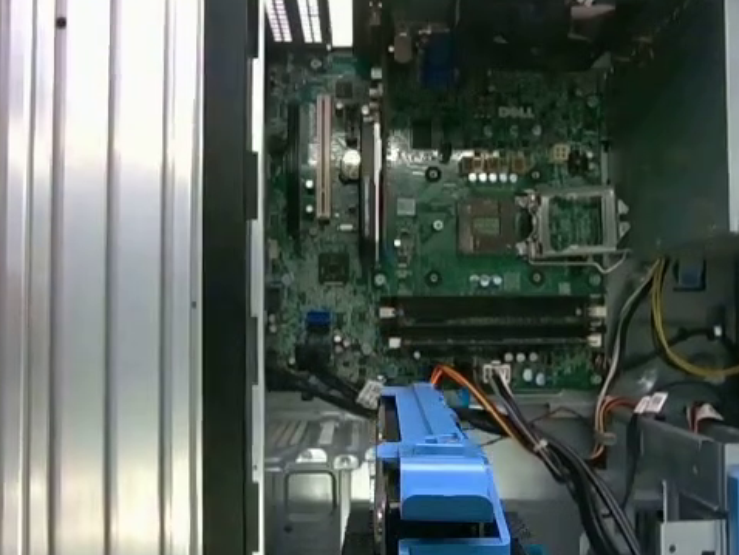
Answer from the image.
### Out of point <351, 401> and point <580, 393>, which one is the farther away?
point <580, 393>

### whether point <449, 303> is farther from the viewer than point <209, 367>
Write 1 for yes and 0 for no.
1

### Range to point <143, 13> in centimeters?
46.9 cm

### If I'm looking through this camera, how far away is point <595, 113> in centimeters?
44.9 cm

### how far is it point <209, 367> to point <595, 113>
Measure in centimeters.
33.5 cm

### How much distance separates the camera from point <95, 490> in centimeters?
44.2 cm

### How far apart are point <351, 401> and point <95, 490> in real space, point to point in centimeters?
21.6 cm

